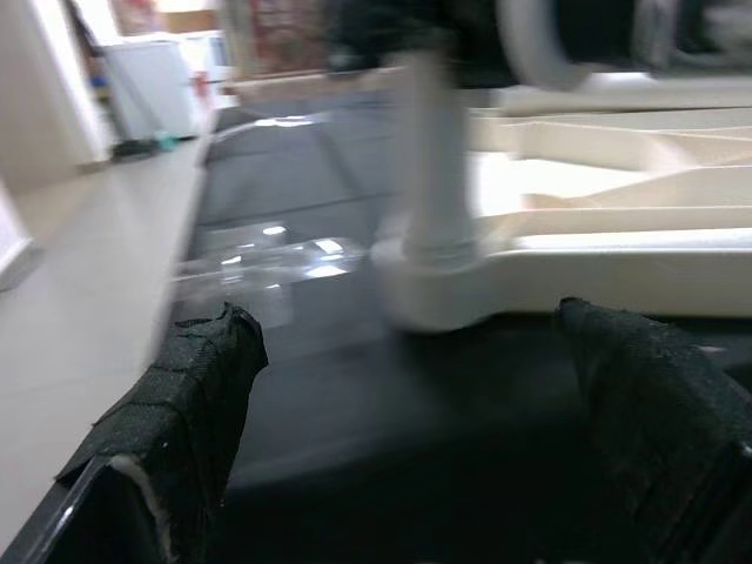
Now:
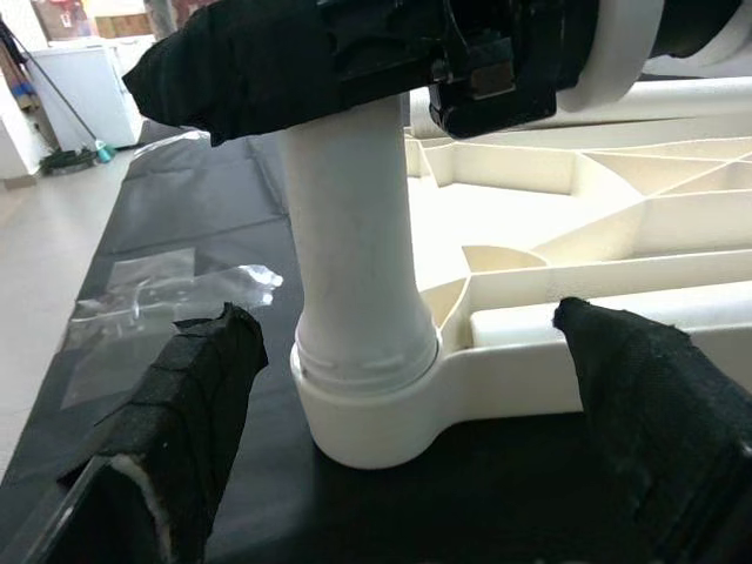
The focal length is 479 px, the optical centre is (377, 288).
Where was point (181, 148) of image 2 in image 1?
[256, 134]
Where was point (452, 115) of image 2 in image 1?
moved
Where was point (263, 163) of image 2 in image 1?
[338, 151]
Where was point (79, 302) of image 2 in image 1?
[179, 264]
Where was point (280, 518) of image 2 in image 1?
[382, 442]
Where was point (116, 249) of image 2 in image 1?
[209, 220]
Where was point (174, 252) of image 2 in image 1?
[261, 224]
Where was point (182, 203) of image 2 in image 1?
[263, 183]
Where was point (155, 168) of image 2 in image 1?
[234, 151]
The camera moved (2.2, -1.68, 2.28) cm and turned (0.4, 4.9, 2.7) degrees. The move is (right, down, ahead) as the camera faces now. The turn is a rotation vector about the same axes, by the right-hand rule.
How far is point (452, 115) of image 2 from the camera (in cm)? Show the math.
Match in image 1: it moved, so can't triangulate
Depth ≈ 11.2 cm
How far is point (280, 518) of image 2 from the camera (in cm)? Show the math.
Match in image 1: (382, 442)
Lens distortion: small
Corrected for the turn = (382, 442) rotated by (-0.4, -4.9, -2.7) degrees = (348, 447)
Disparity in y = 447 − 518 = -71 px
Pixels from centre = 447 − 288 = 159 px
Depth = (focal length × move down − pixels from centre × move ahead) ÷ disparity = (479 × (-1.68) − 159 × 2.28) ÷ (-71) = (-804.72 − 362.52) ÷ (-71) = -1167.24 ÷ (-71) = 16.4 cm
